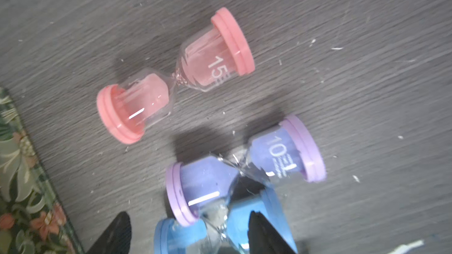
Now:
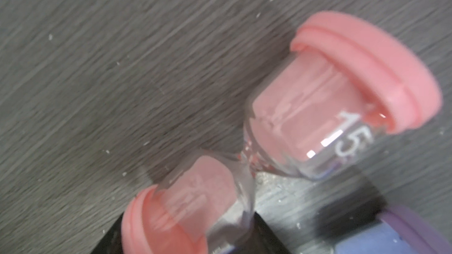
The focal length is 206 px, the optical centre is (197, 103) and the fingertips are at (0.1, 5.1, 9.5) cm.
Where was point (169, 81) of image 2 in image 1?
[168, 20]
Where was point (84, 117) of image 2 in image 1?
[113, 34]
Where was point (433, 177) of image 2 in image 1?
[317, 111]
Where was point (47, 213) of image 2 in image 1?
[72, 98]
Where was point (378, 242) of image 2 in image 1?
[274, 136]
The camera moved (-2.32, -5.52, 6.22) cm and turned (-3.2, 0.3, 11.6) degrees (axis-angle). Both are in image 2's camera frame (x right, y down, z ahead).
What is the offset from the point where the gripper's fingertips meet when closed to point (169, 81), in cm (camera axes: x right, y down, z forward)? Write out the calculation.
Match in image 1: (168, 20)
Lens distortion: small, but non-square pixels can throw off triangulation
Depth ~ 9.9 cm
Right of the camera = (x - centre x) * depth / focal length = (169 - 197) * 9.9 / 206 = -1.3 cm
Down from the camera = (y - centre y) * depth / focal length = (81 - 103) * 9.9 / 206 = -1.1 cm
Offset = (right, down, depth) - fingertips = (-1.3, -1.1, 9.9) - (0.1, 5.1, 9.5) = (-1.4, -6.2, 0.4) cm
Would the fingertips close on that exact spot? no
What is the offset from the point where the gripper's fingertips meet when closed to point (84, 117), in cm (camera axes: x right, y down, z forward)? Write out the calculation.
Match in image 1: (113, 34)
Lens distortion: small, but non-square pixels can throw off triangulation
Depth ~ 10.8 cm
Right of the camera = (x - centre x) * depth / focal length = (84 - 197) * 10.8 / 206 = -5.9 cm
Down from the camera = (y - centre y) * depth / focal length = (117 - 103) * 10.8 / 206 = 0.7 cm
Offset = (right, down, depth) - fingertips = (-5.9, 0.7, 10.8) - (0.1, 5.1, 9.5) = (-6.0, -4.4, 1.3) cm
Would the fingertips close on that exact spot? no
